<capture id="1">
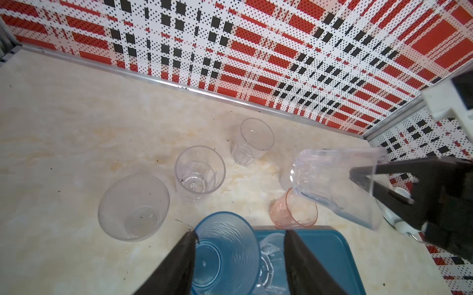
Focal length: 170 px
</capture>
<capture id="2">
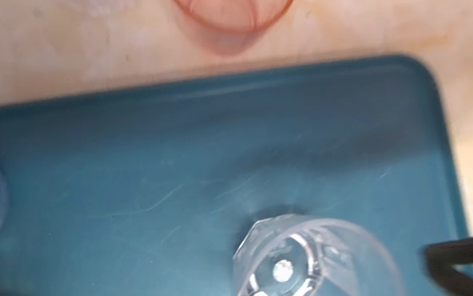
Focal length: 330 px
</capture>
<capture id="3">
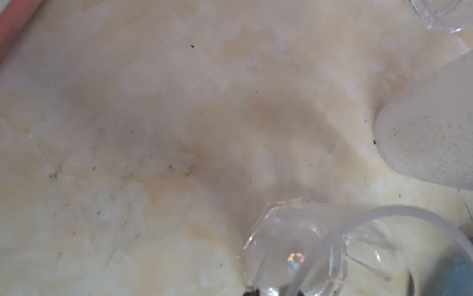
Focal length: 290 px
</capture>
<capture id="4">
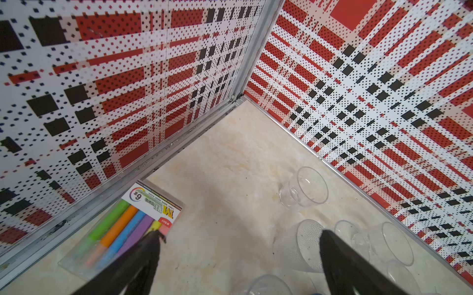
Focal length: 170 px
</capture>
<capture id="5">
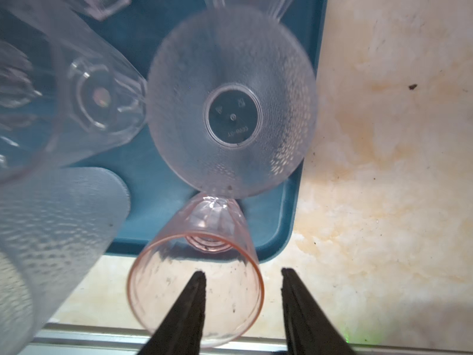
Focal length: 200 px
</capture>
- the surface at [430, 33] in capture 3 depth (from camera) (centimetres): 21.9
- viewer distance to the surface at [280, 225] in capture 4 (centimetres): 39.3
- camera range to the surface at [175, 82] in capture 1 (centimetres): 51.5
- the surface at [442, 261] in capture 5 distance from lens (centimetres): 20.1
